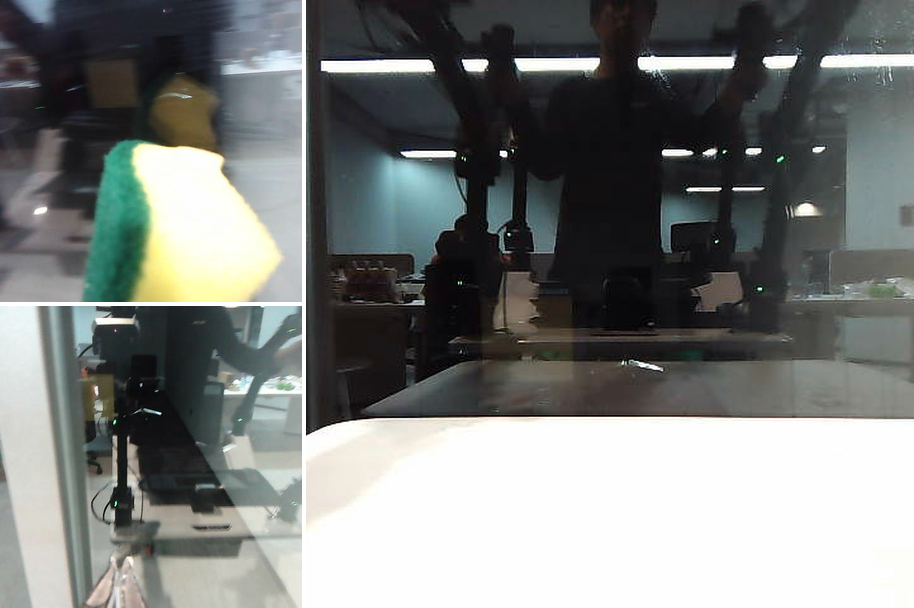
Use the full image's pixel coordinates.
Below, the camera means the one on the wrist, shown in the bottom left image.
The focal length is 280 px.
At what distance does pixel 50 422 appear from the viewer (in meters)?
0.19

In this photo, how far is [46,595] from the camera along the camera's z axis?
24.8 centimetres

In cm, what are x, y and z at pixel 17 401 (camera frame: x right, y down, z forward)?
(-8.5, -3.6, 18.2)

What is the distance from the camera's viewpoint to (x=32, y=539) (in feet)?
0.73

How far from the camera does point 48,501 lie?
0.700ft

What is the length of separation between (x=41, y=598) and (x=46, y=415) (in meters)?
0.16

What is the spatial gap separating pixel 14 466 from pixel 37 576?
10.2 centimetres

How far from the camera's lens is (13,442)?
19.2 centimetres

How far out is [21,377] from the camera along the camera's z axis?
0.18 meters

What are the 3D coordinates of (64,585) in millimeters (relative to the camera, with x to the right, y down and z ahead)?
(-74, 111, 247)

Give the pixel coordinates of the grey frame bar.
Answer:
[67, 457]

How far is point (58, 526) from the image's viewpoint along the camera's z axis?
0.22m

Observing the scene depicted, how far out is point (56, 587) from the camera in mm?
246
